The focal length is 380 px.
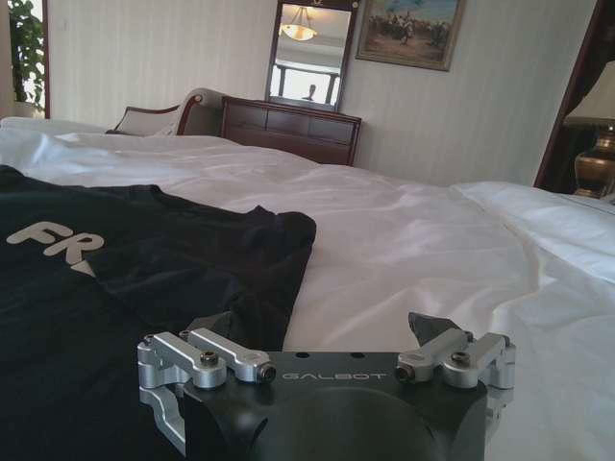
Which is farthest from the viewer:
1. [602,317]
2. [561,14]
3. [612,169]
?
[561,14]

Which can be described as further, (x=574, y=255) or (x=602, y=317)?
(x=574, y=255)

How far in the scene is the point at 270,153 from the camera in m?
1.374

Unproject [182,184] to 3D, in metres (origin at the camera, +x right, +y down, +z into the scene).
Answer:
(-0.205, -0.082, 0.638)

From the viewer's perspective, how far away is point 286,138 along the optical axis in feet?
10.129

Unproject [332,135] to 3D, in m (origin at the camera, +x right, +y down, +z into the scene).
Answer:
(0.234, -0.782, 3.019)

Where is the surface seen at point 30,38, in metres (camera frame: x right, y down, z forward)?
(-3.392, -2.425, 4.644)

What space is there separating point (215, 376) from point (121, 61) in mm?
4338

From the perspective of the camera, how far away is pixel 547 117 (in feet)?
10.241

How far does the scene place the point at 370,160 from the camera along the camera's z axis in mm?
3487

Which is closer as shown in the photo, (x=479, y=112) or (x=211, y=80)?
(x=479, y=112)

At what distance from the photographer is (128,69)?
12.111 ft

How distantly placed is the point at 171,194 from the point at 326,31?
3.178 metres

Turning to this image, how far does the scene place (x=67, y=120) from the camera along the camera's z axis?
3.931 metres

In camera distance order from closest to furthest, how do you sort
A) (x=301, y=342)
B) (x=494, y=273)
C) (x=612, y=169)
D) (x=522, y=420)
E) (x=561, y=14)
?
(x=522, y=420) → (x=301, y=342) → (x=494, y=273) → (x=612, y=169) → (x=561, y=14)

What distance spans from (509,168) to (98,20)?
410.2 cm

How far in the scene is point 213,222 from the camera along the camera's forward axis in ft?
1.585

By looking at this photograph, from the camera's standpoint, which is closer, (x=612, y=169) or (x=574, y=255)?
(x=574, y=255)

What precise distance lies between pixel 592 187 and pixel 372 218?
6.584 ft

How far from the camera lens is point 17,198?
414mm

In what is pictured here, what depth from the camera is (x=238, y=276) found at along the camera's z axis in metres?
0.349

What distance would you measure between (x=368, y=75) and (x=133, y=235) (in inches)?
130.49

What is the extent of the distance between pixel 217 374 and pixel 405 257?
408 mm
